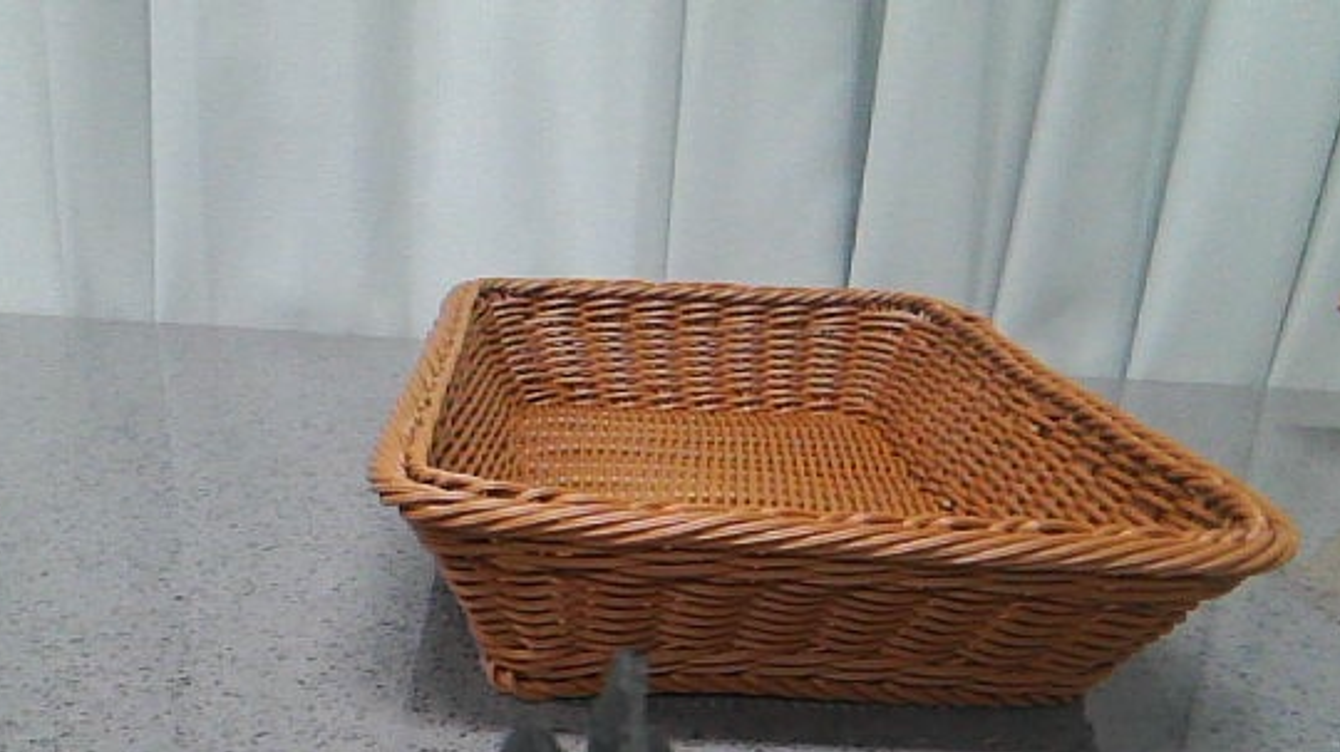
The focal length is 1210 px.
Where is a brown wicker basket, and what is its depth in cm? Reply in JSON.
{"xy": [820, 532], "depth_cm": 28.8}
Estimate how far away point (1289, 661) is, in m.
0.393
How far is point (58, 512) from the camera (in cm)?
45.1
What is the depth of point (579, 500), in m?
0.289
